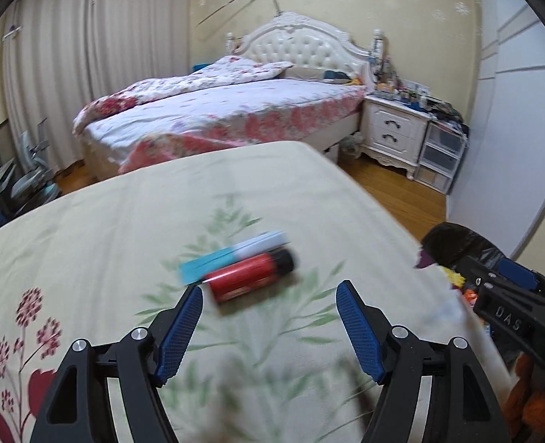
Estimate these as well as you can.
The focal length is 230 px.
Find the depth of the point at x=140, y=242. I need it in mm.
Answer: 208 millimeters.
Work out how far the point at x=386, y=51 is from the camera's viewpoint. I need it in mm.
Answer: 1408 millimeters.
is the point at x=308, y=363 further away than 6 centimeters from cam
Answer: Yep.
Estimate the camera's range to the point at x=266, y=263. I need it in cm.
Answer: 16.5 centimeters.
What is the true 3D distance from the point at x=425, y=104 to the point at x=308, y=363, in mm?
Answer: 1944 millimeters.
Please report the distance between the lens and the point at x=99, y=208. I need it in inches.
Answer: 10.1 inches.
